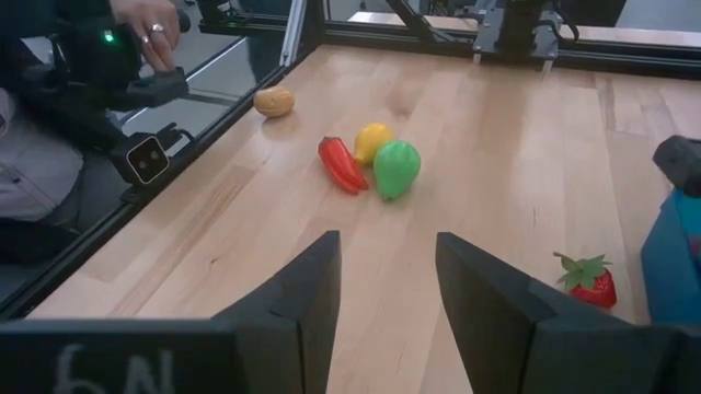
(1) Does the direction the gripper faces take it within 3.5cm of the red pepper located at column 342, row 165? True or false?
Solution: False.
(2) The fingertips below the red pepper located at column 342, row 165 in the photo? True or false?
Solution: True.
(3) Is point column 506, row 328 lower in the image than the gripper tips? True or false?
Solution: True.
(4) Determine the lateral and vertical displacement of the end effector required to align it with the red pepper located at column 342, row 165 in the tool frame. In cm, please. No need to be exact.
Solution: 2 left and 5 down
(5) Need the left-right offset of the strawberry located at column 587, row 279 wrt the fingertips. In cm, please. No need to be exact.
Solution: 17 right
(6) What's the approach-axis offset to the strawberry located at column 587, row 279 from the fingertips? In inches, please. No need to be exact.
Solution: 5
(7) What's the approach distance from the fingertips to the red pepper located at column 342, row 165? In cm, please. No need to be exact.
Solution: 28
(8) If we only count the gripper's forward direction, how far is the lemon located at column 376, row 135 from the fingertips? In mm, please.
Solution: 300
